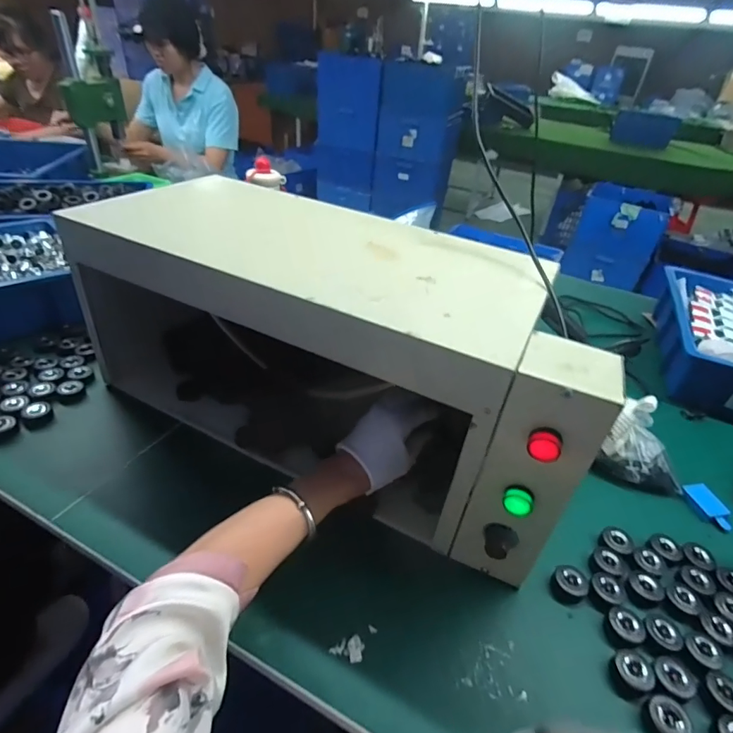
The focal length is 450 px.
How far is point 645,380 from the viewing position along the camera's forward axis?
0.89 meters

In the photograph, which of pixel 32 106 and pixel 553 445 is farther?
pixel 32 106

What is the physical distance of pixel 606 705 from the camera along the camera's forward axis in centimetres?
43.4

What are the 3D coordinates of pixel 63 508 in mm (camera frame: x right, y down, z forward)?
(-360, 169, 535)

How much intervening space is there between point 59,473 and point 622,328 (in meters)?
1.11

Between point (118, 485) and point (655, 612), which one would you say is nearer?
point (655, 612)

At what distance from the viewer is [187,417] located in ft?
2.22

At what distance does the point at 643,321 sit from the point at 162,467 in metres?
1.06

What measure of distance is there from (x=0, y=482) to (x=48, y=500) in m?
0.08

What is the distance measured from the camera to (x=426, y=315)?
45.2cm

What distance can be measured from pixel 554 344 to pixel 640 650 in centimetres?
33.5

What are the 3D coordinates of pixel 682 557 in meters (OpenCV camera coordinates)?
(0.387, 0.234, 0.551)

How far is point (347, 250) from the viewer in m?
0.55

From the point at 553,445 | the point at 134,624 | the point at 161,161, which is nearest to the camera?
the point at 134,624

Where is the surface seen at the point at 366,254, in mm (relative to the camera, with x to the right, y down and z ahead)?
(0, -138, 553)

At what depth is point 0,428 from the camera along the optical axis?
2.046ft

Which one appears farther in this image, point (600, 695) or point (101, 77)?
point (101, 77)

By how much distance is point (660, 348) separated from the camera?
94.9 cm

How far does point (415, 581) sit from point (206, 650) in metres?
0.25

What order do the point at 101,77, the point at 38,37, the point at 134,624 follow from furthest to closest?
1. the point at 38,37
2. the point at 101,77
3. the point at 134,624

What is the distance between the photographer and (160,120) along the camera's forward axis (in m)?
1.74

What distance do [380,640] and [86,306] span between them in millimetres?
582

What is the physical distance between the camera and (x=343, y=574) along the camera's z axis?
52.3cm
